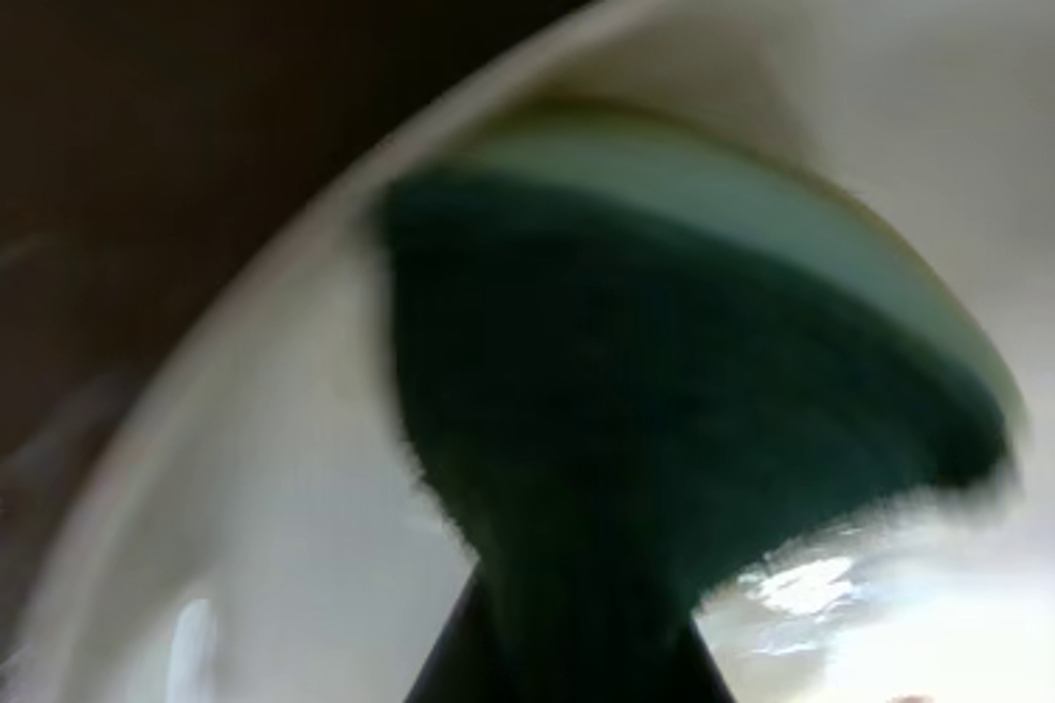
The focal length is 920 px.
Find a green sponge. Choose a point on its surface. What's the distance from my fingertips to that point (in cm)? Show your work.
Where the fingertips would meet: pixel (570, 575), depth: about 9.5 cm
Green sponge: pixel (592, 237), depth: about 8.9 cm
Ahead = object depth - fingertip depth = 8.9 - 9.5 = -0.6 cm
Right of the fingertips: about 0.2 cm
Down from the fingertips: about -3.5 cm
Straight-line distance = sqrt(ahead^2 + right^2 + down^2) = sqrt((-0.6)^2 + 0.2^2 + (-3.5)^2) = 3.6 cm
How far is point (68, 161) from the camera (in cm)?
8.0
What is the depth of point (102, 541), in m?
0.092
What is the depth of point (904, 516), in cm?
11.4
